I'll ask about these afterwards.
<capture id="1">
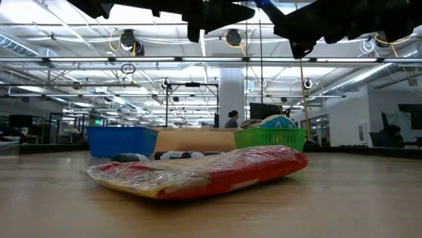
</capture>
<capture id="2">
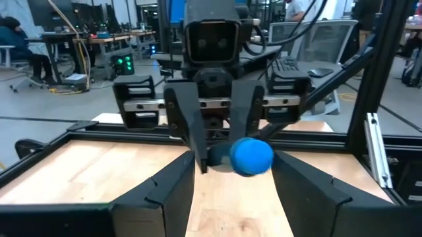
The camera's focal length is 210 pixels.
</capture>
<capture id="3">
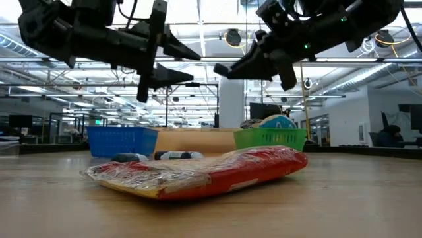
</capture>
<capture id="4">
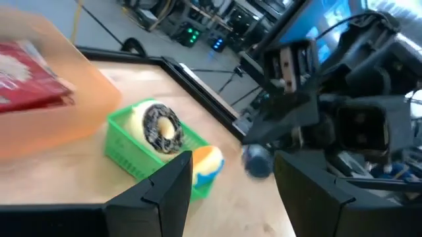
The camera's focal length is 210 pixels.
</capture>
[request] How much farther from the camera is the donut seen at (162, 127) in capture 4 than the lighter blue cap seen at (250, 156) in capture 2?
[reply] 18.1 centimetres
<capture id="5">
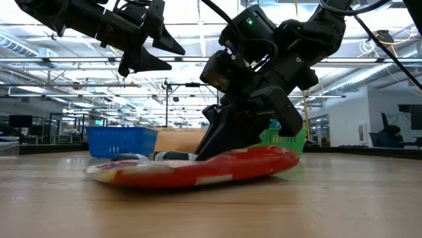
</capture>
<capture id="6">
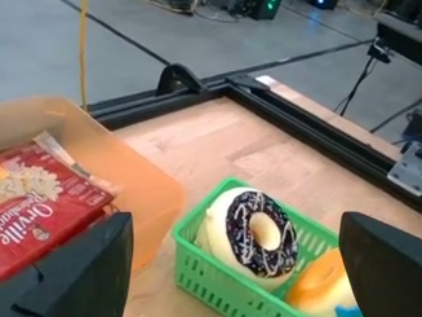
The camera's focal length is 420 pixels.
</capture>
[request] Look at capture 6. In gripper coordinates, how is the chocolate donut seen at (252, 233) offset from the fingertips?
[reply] 3.1 centimetres to the right, 11.1 centimetres down and 18.3 centimetres forward
